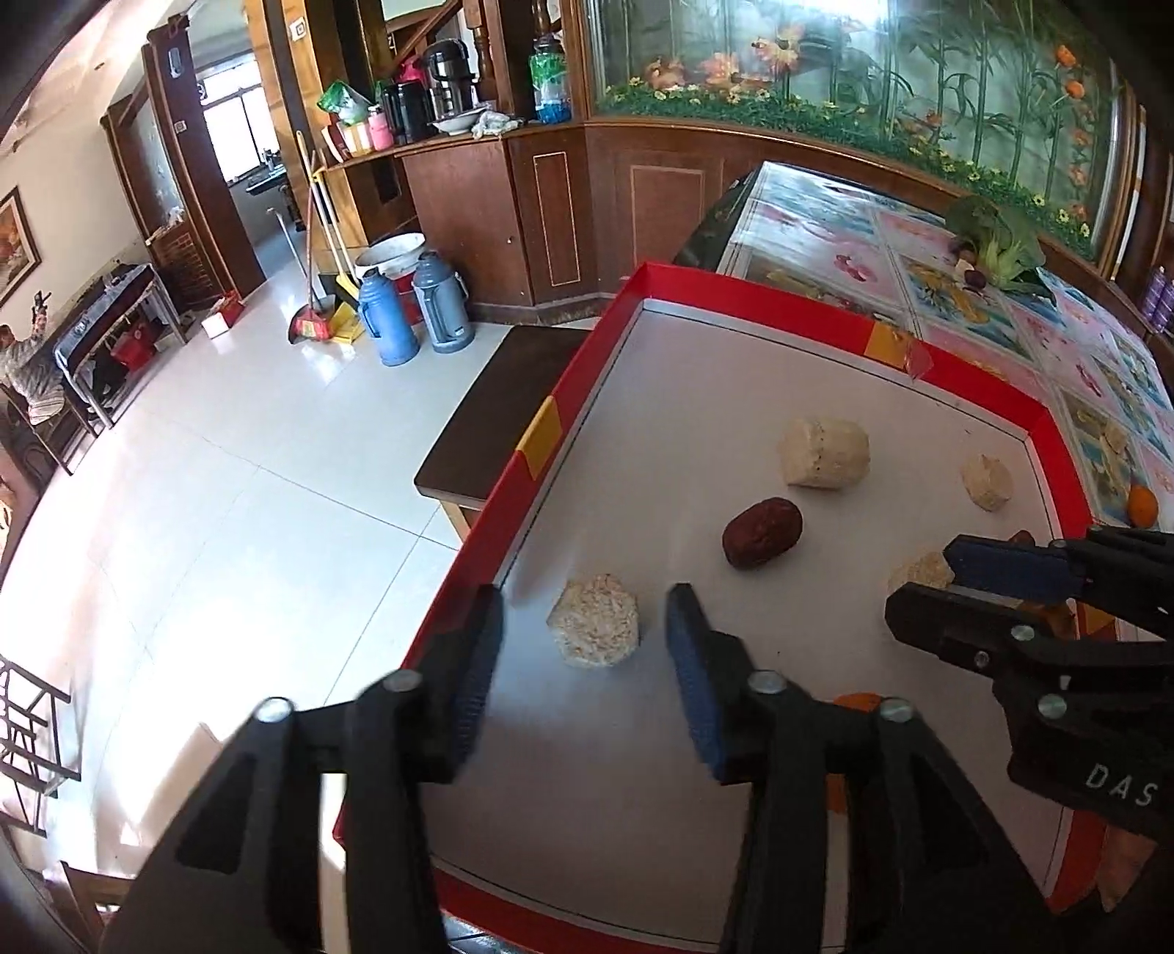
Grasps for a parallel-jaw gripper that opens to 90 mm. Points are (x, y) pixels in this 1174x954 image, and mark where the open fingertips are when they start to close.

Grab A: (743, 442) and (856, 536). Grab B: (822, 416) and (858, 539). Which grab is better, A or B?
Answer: B

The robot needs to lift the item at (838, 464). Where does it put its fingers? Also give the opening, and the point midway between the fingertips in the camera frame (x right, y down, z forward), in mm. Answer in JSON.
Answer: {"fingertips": [[739, 440], [889, 498]], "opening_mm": 63, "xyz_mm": [85, -5, 148]}

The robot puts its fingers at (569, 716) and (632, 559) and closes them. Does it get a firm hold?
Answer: Yes

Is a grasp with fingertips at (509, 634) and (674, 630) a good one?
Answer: Yes

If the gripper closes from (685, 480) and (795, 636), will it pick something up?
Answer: Yes

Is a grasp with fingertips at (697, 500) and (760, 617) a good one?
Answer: Yes

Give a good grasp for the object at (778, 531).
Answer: [[725, 498], [790, 591]]

